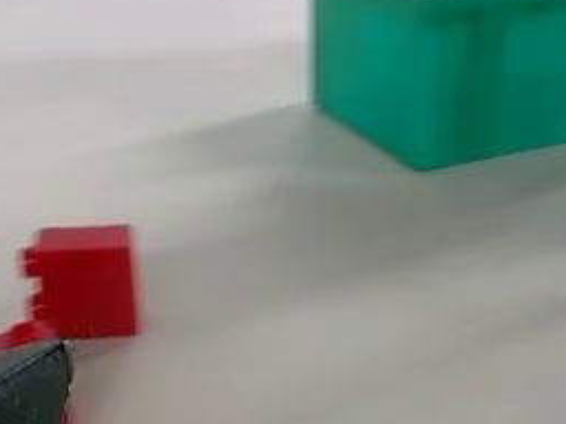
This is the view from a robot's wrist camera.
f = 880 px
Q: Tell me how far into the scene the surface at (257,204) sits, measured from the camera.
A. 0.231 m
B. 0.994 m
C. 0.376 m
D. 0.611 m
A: C
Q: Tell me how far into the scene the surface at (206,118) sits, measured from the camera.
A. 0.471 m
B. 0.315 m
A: A
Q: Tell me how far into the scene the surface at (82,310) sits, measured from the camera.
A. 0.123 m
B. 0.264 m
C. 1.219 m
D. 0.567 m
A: B
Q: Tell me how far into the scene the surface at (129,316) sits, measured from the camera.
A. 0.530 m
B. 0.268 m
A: B
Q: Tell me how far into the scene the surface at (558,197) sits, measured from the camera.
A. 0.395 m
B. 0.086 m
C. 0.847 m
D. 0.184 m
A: A
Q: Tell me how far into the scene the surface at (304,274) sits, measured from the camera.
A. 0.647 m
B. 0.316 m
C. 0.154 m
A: B
